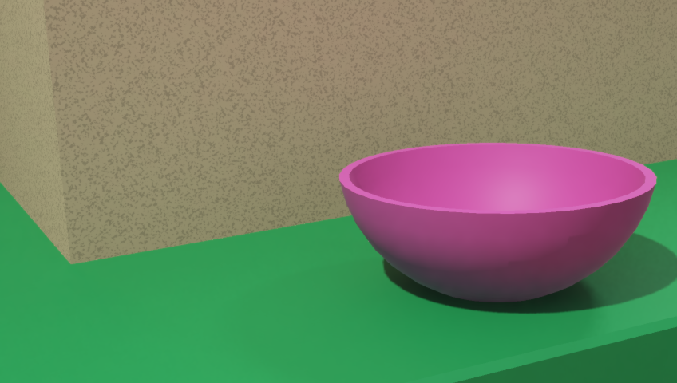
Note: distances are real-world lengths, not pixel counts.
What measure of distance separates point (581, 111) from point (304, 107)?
13.6 cm

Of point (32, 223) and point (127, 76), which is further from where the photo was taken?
point (32, 223)

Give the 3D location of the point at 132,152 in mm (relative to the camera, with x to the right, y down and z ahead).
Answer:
(-70, -13, 313)

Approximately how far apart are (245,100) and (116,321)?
4.02 inches

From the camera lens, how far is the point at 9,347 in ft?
0.80

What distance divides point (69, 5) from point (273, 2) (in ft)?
0.23

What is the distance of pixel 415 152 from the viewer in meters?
0.31

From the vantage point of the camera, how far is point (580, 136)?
409mm

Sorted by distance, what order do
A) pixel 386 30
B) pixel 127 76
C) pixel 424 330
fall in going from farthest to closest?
pixel 386 30 → pixel 127 76 → pixel 424 330

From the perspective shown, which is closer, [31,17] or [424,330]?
[424,330]

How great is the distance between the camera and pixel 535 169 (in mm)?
312

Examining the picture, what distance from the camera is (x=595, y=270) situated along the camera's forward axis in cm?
25.8

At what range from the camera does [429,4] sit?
35.7cm

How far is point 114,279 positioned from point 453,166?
0.389 feet

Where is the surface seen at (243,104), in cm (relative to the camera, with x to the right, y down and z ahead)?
(-3.4, -3.1, 32.9)

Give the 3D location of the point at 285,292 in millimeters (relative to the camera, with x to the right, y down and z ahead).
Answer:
(-16, 30, 278)

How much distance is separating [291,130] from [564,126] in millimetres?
132

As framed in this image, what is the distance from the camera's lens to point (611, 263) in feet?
0.97

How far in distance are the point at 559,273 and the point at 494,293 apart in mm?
19

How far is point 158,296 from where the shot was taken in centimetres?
27.8

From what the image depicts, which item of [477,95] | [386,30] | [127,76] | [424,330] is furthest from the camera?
[477,95]

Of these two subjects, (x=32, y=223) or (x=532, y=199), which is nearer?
(x=532, y=199)

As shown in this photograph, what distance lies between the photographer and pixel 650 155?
0.43 metres
